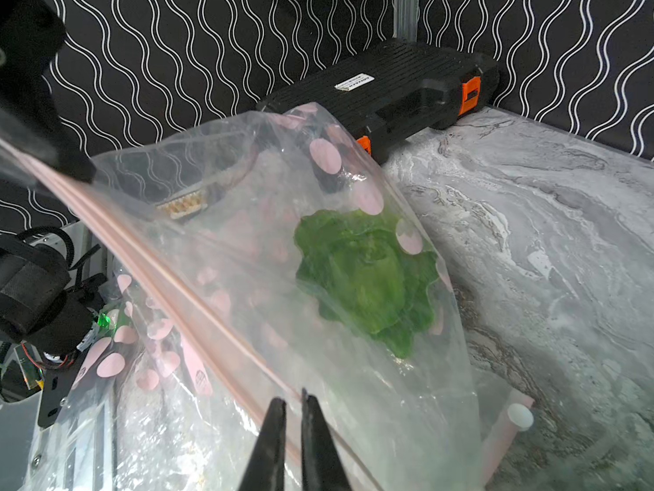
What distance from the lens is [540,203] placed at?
413mm

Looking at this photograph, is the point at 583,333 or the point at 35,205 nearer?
the point at 583,333

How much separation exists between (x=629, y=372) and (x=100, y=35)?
741 mm

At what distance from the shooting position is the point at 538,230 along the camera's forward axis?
0.39m

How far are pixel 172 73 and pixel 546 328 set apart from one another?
0.63 meters

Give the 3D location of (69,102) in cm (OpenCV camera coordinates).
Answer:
(-42.5, -22.0, 44.5)

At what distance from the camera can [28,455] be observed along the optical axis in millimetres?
277

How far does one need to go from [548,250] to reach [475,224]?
0.257 ft

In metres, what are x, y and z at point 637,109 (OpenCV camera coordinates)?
(0.419, -0.172, 0.452)

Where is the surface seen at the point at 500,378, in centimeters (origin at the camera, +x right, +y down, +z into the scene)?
(15.3, 11.1, 28.6)

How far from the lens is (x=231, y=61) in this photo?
544mm

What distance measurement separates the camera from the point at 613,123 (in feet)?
1.58

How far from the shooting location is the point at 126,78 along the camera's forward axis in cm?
46.9

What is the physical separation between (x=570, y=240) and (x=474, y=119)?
281mm

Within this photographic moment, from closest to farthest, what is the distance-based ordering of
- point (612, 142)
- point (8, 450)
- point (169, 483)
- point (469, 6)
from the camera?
point (169, 483) < point (8, 450) < point (612, 142) < point (469, 6)

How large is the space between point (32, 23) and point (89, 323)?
1.190 ft

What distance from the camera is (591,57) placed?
1.529 feet

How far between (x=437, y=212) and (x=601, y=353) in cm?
21.1

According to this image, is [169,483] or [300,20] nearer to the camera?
[169,483]

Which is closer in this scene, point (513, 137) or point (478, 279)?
point (478, 279)

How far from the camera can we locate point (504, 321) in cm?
31.9

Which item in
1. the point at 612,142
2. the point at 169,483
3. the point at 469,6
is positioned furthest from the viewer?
the point at 469,6

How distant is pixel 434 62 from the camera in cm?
56.3
